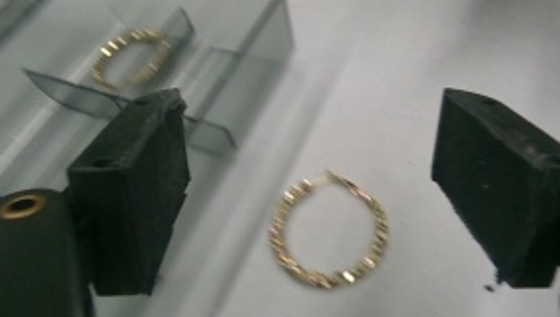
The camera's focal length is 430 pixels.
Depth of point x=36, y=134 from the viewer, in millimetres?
222 millimetres

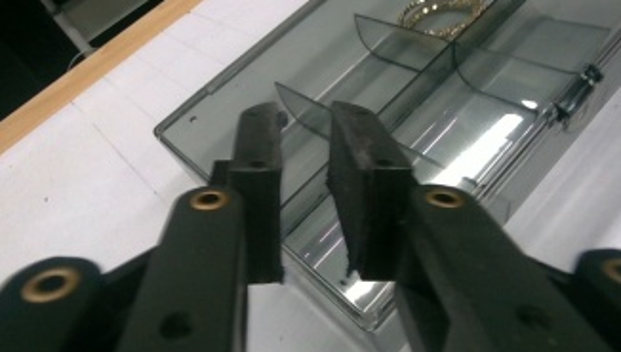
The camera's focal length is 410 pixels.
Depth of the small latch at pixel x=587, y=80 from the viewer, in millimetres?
128 millimetres

